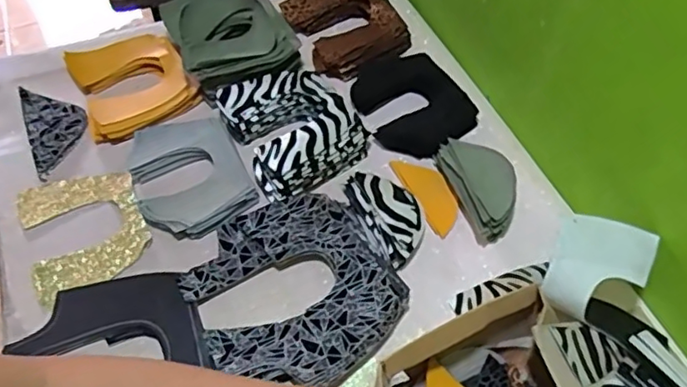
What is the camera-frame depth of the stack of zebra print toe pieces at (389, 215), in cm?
64.9
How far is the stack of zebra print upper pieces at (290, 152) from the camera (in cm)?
71.4
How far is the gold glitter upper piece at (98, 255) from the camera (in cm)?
65.0
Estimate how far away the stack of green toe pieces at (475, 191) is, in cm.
67.3
